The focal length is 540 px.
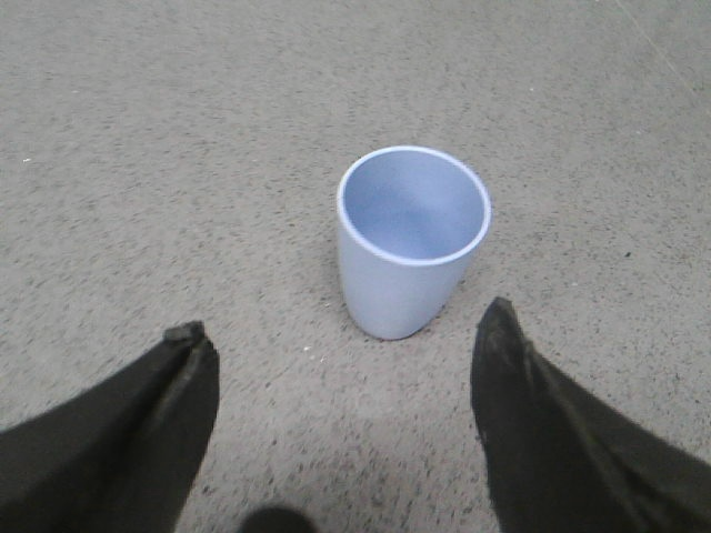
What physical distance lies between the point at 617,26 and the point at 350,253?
19.22 inches

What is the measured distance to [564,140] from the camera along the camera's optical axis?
47.4 cm

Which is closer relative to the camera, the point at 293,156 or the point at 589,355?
the point at 589,355

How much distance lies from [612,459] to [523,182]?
389 mm

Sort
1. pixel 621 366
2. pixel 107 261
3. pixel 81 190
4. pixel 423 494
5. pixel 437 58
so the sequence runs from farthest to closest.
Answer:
pixel 437 58 → pixel 81 190 → pixel 107 261 → pixel 621 366 → pixel 423 494

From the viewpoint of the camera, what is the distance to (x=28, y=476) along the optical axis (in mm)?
61

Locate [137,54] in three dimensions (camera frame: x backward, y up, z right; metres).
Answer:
(-0.508, 0.173, -0.203)

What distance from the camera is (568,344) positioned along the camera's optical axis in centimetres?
35.2

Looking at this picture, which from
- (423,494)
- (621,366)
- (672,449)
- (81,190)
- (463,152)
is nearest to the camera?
(672,449)

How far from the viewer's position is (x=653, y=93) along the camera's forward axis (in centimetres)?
52.2

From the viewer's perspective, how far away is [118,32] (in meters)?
0.526

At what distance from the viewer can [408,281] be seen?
0.266 m

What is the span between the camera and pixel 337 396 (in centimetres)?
32.2

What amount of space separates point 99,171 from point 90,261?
85mm

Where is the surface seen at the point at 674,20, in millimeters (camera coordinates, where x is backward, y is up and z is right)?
(-609, 246, 353)

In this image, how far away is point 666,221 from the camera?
0.422 meters

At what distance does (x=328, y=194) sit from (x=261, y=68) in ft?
0.551

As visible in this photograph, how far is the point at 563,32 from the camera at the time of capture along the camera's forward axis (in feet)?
1.895

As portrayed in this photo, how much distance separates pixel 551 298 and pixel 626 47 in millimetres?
342

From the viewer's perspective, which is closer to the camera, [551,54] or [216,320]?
[216,320]

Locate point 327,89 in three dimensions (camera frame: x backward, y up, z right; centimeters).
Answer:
(-49.5, 13.8, -2.7)

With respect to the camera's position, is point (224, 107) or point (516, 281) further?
point (224, 107)

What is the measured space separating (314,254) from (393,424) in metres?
0.128
